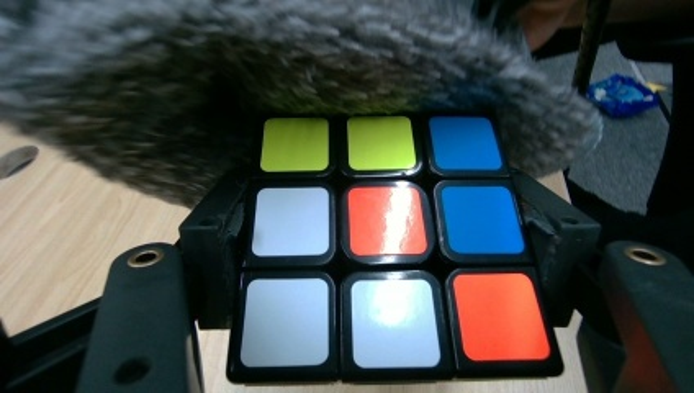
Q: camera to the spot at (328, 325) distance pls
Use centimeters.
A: 6.9 cm
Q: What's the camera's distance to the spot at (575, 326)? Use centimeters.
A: 18.8 cm
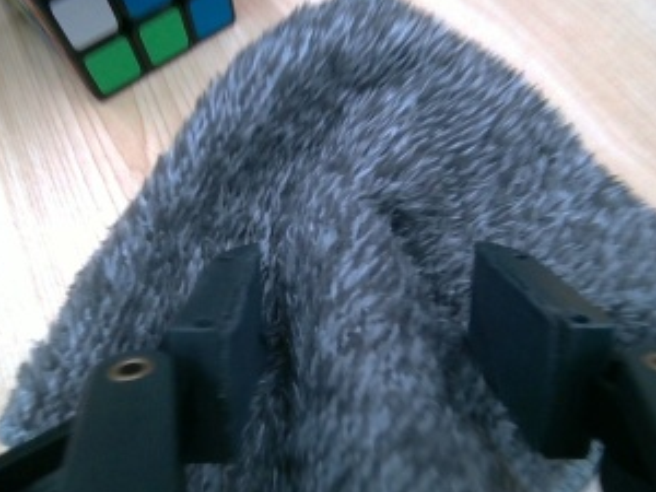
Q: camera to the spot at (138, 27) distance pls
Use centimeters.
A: 14.1 cm
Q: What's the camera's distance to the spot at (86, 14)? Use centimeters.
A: 12.8 cm
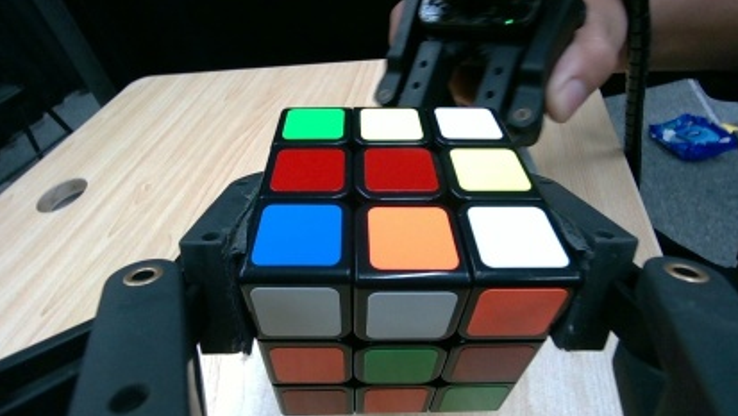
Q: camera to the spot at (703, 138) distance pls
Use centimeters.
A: 118.2 cm
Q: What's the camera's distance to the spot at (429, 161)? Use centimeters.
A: 8.7 cm
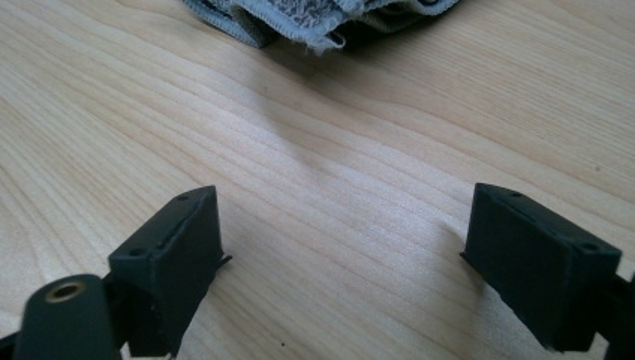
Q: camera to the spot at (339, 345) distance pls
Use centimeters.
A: 9.0 cm
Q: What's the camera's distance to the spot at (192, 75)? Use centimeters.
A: 13.9 cm
